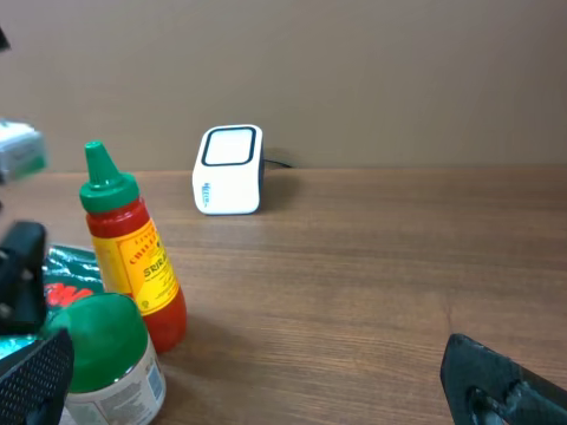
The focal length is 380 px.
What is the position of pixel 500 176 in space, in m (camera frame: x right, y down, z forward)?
(0.305, -0.051, 0.561)

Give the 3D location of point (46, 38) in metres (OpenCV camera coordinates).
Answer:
(-0.380, -0.280, 0.585)

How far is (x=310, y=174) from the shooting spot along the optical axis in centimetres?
61.5

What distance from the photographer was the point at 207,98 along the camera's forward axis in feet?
1.97

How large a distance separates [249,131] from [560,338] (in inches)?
16.45

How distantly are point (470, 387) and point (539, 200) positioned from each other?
501 millimetres

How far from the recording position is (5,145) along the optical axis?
0.21 meters

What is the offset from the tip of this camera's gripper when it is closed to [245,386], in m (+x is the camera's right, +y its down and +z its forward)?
(-0.023, 0.099, 0.196)

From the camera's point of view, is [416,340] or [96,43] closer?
[416,340]

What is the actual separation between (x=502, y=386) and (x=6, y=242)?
0.22 metres

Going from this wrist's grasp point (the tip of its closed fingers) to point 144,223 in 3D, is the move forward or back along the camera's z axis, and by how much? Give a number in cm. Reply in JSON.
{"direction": "forward", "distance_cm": 18.2}

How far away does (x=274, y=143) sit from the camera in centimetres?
62.5

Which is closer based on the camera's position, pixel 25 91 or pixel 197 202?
pixel 197 202

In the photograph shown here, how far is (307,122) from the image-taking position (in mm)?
599

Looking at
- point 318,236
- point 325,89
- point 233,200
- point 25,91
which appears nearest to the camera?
point 318,236

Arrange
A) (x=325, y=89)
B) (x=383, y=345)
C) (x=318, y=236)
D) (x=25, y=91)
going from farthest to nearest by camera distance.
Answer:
(x=25, y=91) > (x=325, y=89) > (x=318, y=236) > (x=383, y=345)

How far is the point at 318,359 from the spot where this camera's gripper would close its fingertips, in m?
0.23

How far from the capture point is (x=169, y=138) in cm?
64.7

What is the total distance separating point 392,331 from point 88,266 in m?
0.32

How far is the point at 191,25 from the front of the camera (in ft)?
1.80

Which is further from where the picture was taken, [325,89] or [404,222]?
[325,89]

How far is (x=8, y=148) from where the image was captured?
21.0 centimetres

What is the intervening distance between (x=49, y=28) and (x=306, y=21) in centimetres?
40.6

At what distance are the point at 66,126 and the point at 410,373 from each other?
670mm

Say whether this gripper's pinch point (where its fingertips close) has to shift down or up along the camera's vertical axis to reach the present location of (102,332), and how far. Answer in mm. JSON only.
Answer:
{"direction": "down", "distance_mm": 36}

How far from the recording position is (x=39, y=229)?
20.1cm

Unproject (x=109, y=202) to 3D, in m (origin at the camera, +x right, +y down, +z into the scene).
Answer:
(-0.120, -0.007, 0.256)
